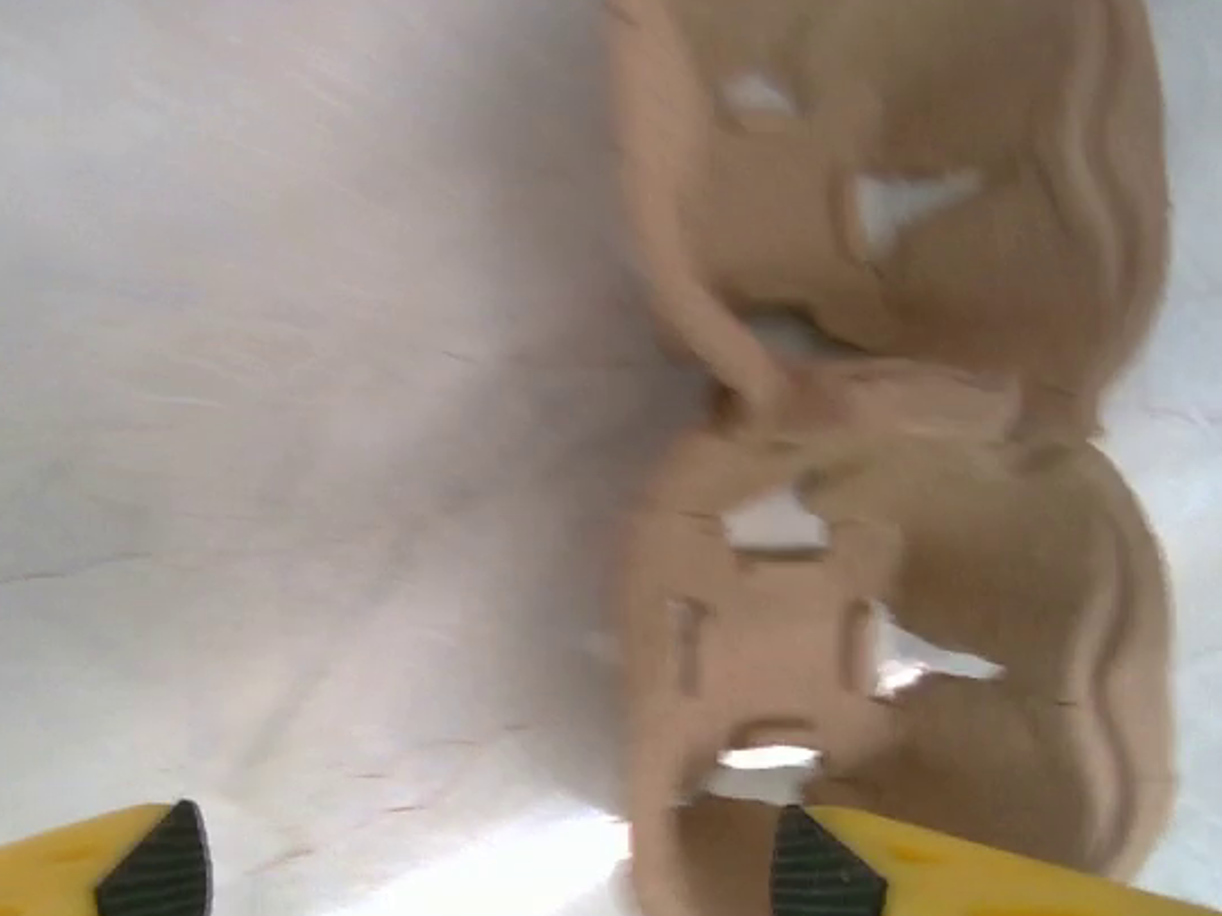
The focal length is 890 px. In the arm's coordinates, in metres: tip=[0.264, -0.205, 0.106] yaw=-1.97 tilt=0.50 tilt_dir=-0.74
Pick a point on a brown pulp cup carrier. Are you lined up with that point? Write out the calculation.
Brown pulp cup carrier: at (792, 100)
Where the gripper would land: (410, 699)
Gap right in the picture ~ 0.083 m
Gap up in the picture ~ 0.126 m
Picture right, in the arm's axes = (cos(yaw), sin(yaw)) = (cos(-1.97), sin(-1.97)) = (-0.389, -0.921)
Picture up, in the arm's axes = (-sin(yaw), cos(yaw)) = (0.921, -0.389)
Move = gap right * picture right + gap up * picture up = 0.083 * (-0.389, -0.921) + 0.126 * (0.921, -0.389) = (0.084, -0.125) m
Target = tip + move = (0.264, -0.205) + (0.084, -0.125) = (0.348, -0.330) m
Distance to move = sqrt(0.084**2 + (-0.125)**2) = 0.151 m
Lined up (within 0.02 m)? 0.151 >= 0.02, so no
